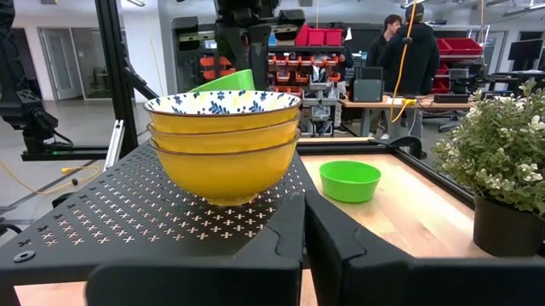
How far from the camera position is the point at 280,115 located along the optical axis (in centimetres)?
18.4

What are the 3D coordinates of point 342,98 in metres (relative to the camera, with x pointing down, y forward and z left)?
(-0.658, 3.166, -0.816)

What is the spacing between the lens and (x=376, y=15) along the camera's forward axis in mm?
4491

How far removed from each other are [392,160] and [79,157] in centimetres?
93.9

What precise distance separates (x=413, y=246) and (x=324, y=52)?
9.360ft

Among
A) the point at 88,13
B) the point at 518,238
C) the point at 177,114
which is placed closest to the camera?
the point at 177,114

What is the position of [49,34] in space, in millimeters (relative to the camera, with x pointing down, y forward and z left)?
(-1871, 4208, 3426)

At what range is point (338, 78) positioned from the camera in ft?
9.902

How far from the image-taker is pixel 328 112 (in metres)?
3.126

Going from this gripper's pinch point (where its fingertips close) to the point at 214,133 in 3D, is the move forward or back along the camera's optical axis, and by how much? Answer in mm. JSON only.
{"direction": "forward", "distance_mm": 63}

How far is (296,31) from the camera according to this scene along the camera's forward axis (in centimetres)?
42.8

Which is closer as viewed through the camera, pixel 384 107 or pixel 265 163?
pixel 265 163

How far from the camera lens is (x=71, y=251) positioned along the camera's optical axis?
17.4 centimetres

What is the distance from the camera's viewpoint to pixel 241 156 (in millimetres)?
183

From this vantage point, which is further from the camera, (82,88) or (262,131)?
(82,88)

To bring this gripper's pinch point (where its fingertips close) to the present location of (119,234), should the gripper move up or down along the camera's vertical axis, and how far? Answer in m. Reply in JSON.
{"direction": "down", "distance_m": 0.037}

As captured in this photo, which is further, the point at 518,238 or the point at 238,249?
the point at 518,238

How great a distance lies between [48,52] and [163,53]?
1.742 metres

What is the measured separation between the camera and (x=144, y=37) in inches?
173.52

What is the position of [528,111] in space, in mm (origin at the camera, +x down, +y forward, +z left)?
(-50, 309, -291)

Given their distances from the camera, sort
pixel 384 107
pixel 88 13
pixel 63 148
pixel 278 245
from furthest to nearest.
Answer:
pixel 88 13, pixel 384 107, pixel 63 148, pixel 278 245

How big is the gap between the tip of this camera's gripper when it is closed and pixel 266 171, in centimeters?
9.2

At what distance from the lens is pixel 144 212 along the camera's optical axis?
8.72 inches

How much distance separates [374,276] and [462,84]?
435.5 cm

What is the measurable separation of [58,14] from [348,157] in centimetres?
526.7

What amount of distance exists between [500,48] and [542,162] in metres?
5.879

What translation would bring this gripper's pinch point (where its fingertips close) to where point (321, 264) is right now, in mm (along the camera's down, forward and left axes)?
(12, -32, -3)
